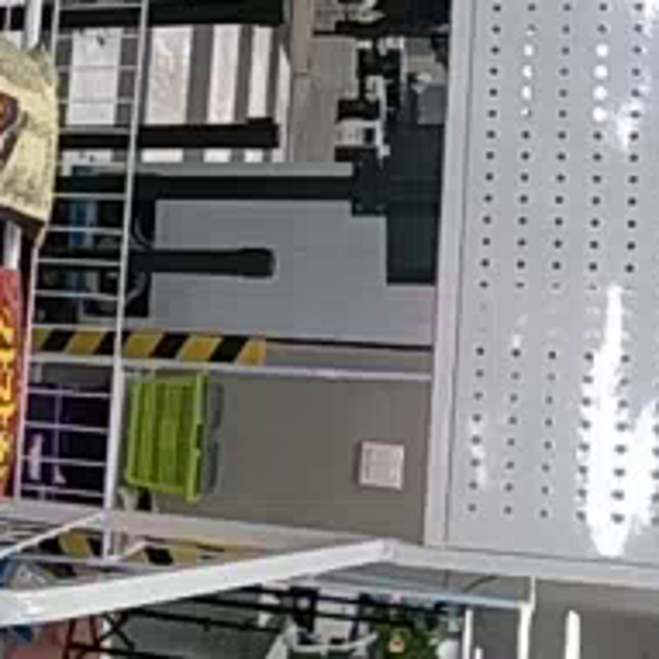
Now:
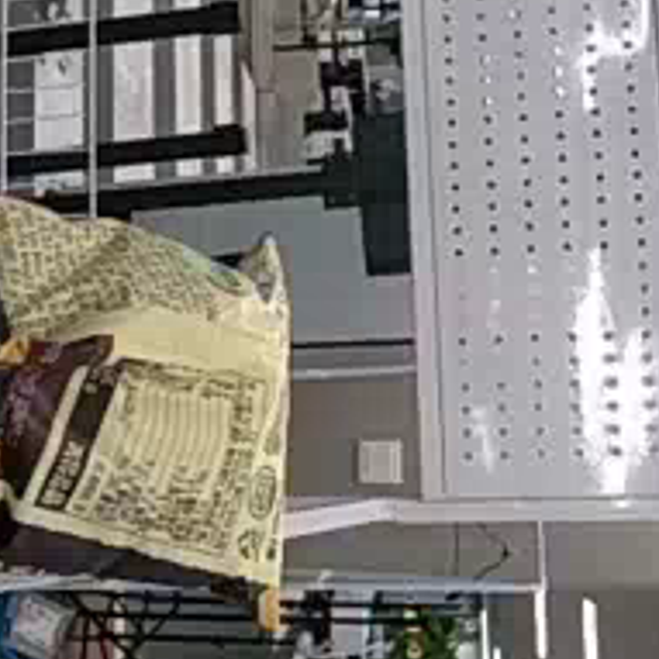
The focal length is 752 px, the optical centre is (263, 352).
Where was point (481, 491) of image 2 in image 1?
[480, 541]
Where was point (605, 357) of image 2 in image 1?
[617, 422]
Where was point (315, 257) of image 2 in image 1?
[338, 261]
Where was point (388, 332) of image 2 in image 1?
[401, 338]
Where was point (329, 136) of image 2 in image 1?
[360, 125]
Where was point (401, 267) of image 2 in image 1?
[422, 279]
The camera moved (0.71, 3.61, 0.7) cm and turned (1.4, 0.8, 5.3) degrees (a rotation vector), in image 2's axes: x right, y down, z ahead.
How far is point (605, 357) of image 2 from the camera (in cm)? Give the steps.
Same point in image 1: (617, 422)
Lens distortion: small
Corrected for the turn = (617, 422) rotated by (-1.4, -0.8, -5.3) degrees = (611, 408)
Parallax in y = 408 − 357 = 51 px
Pixels from centre = 408 − 352 = 56 px
Depth = (focal length × move down − pixels from centre × move ahead) / parallax = (752 × 3.61 − 56 × 0.7) / 51 = (2714.72 − 39.2) / 51 = 2675.52 / 51 = 52.5 cm
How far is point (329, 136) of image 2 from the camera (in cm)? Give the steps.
Same point in image 1: (360, 125)
Lens distortion: small
Corrected for the turn = (360, 125) rotated by (-1.4, -0.8, -5.3) degrees = (328, 138)
Parallax in y = 138 − 136 = 2 px, too small to triangulate
Depth ≈ 899.0 cm
